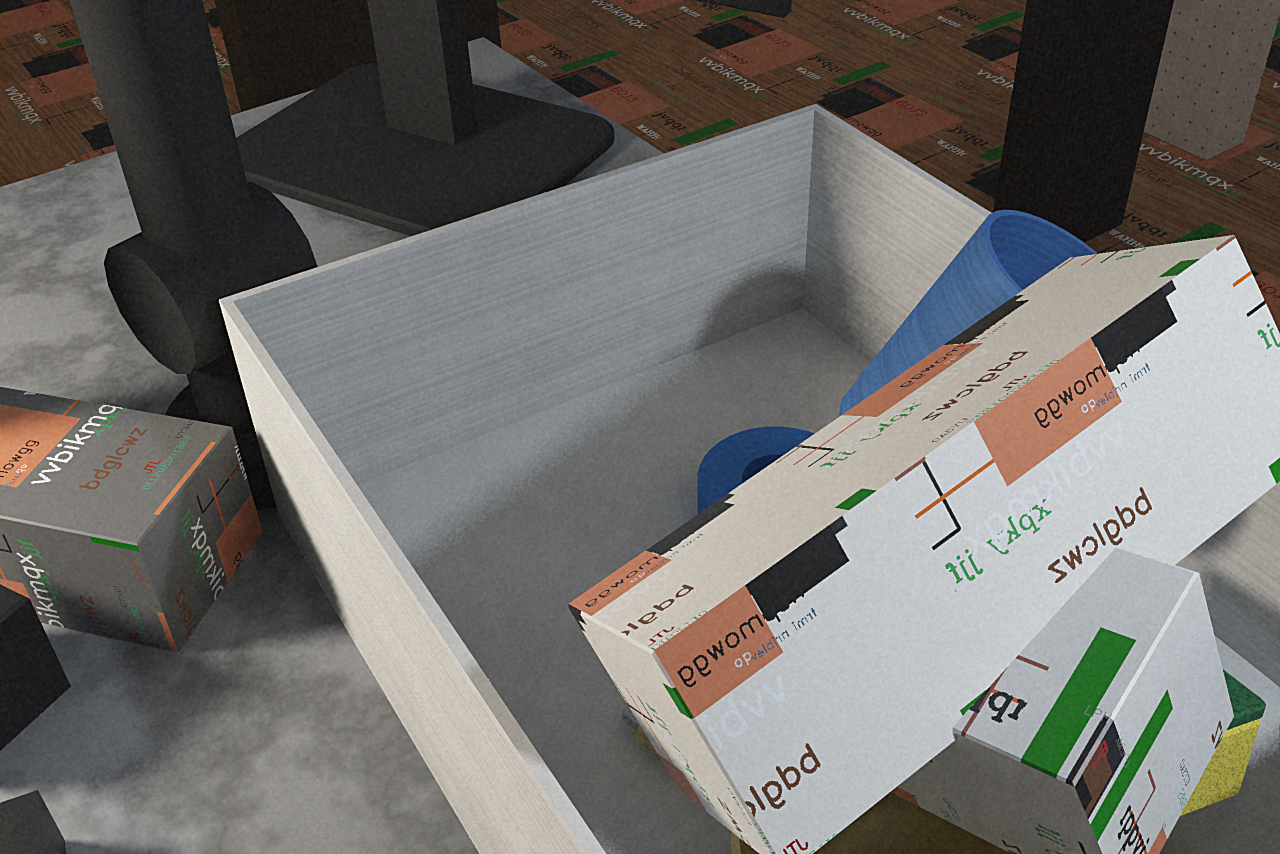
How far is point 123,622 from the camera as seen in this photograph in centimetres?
55.4

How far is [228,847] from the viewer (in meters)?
0.487

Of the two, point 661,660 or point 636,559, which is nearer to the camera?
point 661,660

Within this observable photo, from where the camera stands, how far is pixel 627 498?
617 millimetres

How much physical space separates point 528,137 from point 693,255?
0.252 meters

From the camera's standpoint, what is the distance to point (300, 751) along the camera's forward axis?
1.700 ft

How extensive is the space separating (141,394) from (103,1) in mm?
260

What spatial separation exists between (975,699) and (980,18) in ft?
8.473

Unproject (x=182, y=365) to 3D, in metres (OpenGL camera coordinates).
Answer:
(-0.194, 0.026, -0.571)

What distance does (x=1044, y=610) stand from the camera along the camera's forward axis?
36.0 cm

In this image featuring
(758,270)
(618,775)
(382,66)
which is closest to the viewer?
(618,775)

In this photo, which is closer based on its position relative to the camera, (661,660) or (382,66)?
(661,660)

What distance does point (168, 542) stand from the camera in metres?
0.537

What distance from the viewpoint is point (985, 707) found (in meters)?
0.352

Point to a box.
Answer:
(940, 535)

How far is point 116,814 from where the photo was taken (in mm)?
499

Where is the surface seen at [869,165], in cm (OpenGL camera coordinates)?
(10.8, 12.3, -63.1)

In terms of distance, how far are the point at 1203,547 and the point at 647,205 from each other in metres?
0.284
